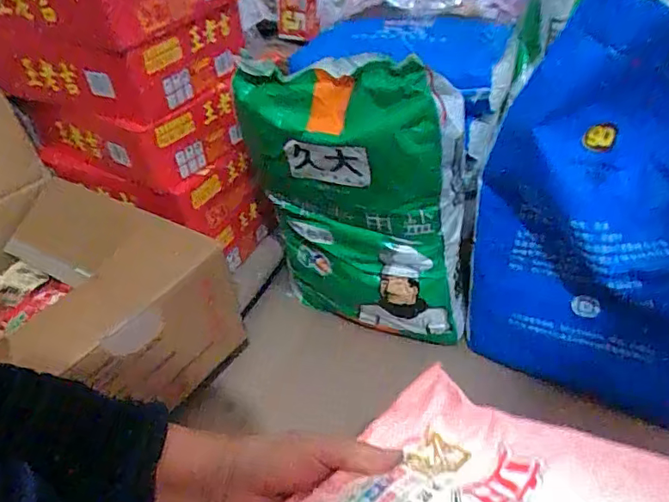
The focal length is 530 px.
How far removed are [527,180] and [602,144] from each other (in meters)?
0.103

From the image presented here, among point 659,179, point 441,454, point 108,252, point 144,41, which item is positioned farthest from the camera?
point 108,252

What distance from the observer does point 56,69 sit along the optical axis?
0.886 meters

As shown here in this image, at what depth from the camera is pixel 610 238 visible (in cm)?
69.6

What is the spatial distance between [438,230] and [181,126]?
465 millimetres

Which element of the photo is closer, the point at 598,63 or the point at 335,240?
the point at 598,63

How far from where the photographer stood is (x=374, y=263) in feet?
2.883

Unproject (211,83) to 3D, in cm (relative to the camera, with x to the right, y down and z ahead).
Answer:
(-22.1, -29.9, 94.0)

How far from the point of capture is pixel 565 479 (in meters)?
0.316

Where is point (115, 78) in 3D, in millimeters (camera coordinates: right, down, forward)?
(-354, -279, 851)

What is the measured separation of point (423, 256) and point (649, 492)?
22.33 inches

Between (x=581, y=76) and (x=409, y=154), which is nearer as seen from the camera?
(x=581, y=76)

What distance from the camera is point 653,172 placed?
0.688 meters

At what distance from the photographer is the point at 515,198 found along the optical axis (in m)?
0.763

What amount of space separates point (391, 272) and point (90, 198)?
57.6 centimetres

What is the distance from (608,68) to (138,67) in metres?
0.668

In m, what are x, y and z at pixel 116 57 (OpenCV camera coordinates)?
(-0.340, -0.302, 0.820)

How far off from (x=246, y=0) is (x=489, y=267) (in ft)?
3.435

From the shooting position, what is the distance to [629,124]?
26.01 inches

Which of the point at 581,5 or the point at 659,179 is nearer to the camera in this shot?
the point at 581,5

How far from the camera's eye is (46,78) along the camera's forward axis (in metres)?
0.914

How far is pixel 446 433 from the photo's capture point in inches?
14.63

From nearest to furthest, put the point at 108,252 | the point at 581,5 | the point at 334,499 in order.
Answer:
the point at 334,499 → the point at 581,5 → the point at 108,252
